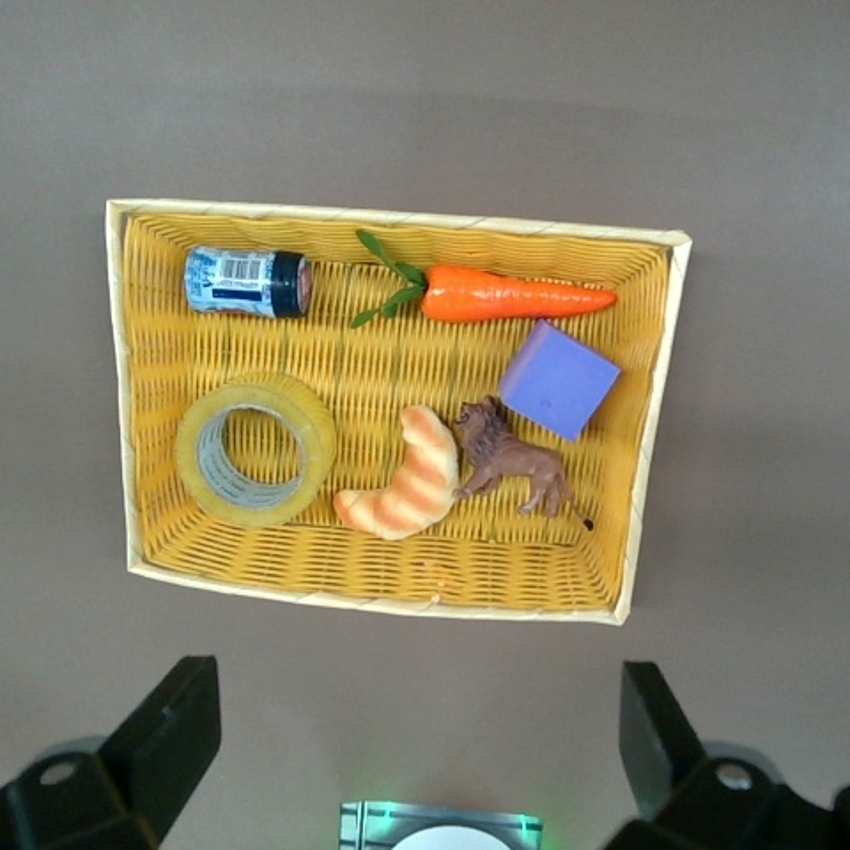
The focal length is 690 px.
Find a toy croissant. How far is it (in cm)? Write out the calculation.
Location: (418, 496)
Edges: (369, 532), (449, 430)
Size in pixels = sqrt((449 - 369)^2 + (532 - 430)^2) = 130 px
Physical size ≈ 10.3 cm
Distance from the camera = focal length * physical size / size in pixels = 690 * 10.3 / 130 = 54.7 cm
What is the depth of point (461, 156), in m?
0.50
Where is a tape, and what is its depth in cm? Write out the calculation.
Location: (232, 496)
Edges: (176, 451), (335, 451)
Size in pixels = 335 - 176 = 159 px
Physical size ≈ 11.8 cm
Distance from the camera = focal length * physical size / size in pixels = 690 * 11.8 / 159 = 51.2 cm
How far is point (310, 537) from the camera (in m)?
0.57
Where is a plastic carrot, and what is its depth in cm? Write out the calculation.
Location: (454, 293)
Edges: (407, 281), (613, 293)
Size in pixels = sqrt((613 - 407)^2 + (293 - 281)^2) = 206 px
Physical size ≈ 15.4 cm
Distance from the camera = focal length * physical size / size in pixels = 690 * 15.4 / 206 = 51.6 cm
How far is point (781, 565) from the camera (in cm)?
58.0
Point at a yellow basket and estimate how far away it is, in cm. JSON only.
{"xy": [489, 562], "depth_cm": 55.5}
